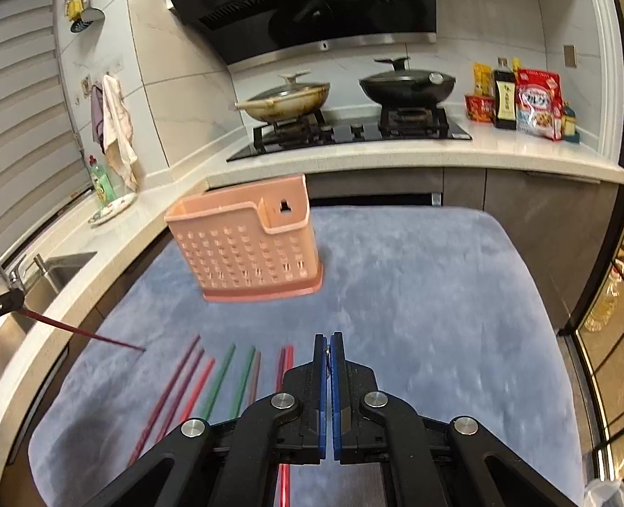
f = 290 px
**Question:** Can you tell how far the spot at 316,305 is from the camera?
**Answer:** Approx. 36.8 centimetres

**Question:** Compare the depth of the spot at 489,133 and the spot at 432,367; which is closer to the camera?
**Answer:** The spot at 432,367

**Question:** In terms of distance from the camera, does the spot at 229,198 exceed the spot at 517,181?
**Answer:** No

